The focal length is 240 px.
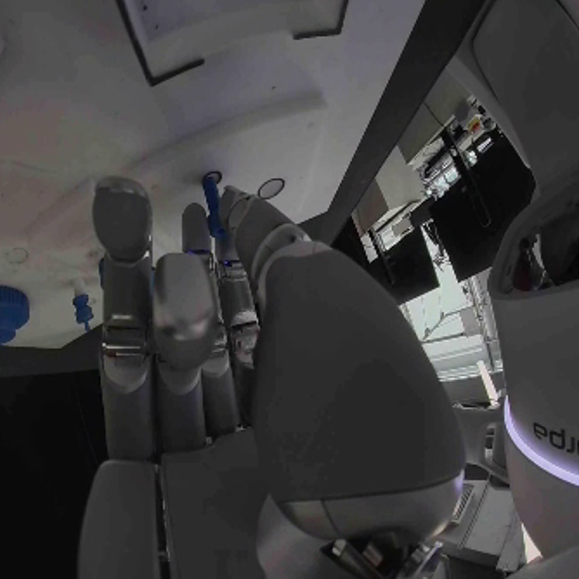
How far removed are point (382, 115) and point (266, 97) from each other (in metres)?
0.11

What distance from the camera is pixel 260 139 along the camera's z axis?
0.387ft

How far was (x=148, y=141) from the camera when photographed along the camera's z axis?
0.09 m

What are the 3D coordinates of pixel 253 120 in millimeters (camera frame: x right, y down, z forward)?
(-17, -69, 106)

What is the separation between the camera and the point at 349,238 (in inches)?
57.32

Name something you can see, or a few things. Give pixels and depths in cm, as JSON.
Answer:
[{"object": "slim blue peg", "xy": [212, 201], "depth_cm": 11.9}]

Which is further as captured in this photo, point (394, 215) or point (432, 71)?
point (394, 215)

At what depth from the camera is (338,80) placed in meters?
0.11

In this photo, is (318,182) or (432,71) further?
(318,182)

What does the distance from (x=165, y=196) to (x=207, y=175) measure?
0.086ft

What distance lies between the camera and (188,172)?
0.11 meters

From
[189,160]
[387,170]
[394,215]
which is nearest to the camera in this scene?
[189,160]

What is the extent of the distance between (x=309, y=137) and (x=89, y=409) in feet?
2.62

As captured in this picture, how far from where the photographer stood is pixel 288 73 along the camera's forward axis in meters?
0.09

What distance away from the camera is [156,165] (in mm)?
98

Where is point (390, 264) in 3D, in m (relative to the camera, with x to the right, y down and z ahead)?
(0.727, -0.143, 1.584)

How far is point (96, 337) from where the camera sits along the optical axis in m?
0.26

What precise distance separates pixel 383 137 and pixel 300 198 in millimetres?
93
